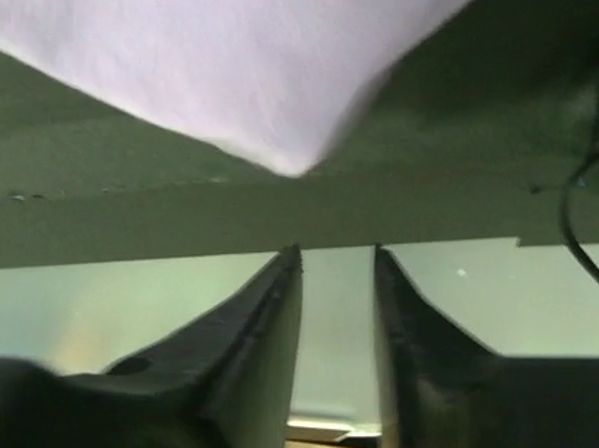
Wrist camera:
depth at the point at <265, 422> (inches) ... 4
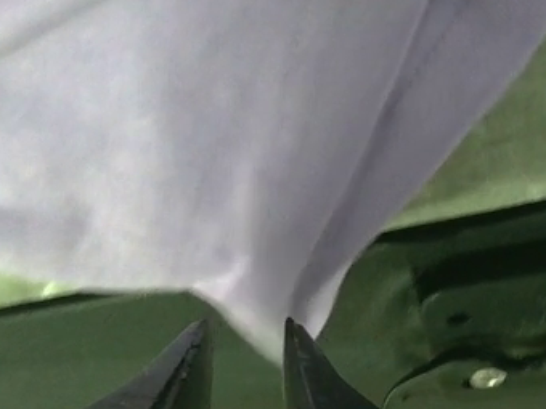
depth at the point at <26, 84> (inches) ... 5
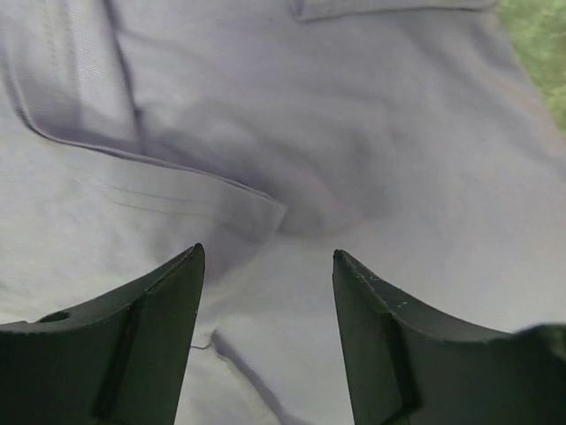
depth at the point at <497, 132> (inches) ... 7
